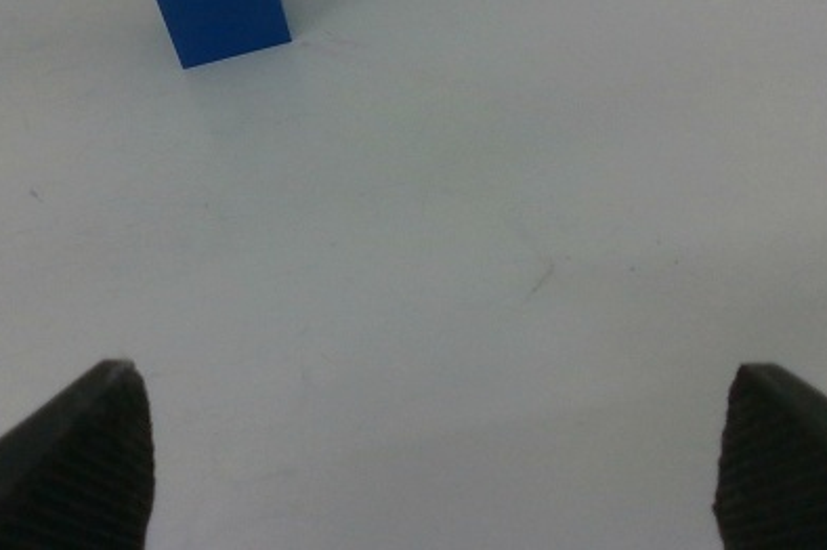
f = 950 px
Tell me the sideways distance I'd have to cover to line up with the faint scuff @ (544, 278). That's 4.3 centimetres to the right.
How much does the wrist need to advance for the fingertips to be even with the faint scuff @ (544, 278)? 16.7 centimetres from the fingertips.
